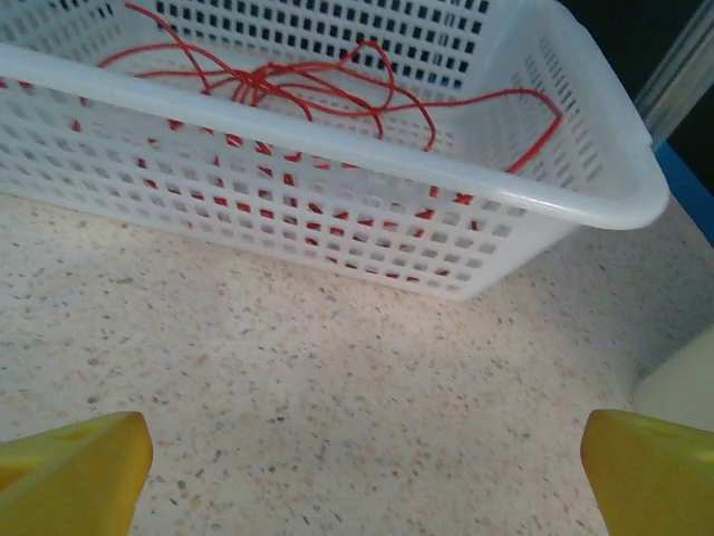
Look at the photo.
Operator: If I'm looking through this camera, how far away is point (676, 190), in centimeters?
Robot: About 42.6 cm.
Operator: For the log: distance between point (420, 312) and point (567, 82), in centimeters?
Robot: About 15.6 cm.
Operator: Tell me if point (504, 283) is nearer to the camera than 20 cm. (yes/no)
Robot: No.
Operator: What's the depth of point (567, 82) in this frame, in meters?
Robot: About 0.247 m.
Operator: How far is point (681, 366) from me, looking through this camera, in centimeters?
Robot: About 20.0 cm.
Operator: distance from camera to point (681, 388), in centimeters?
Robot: About 19.6 cm.
